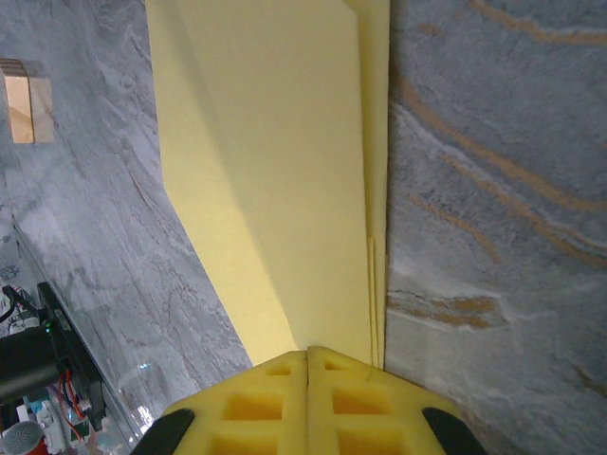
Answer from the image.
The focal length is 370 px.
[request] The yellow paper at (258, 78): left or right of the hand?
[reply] left
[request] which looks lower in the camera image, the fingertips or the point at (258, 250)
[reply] the fingertips
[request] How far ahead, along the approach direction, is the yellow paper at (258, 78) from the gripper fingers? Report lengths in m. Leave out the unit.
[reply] 0.020
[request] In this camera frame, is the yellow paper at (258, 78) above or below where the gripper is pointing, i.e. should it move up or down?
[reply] up
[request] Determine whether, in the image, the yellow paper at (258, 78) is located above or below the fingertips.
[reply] above
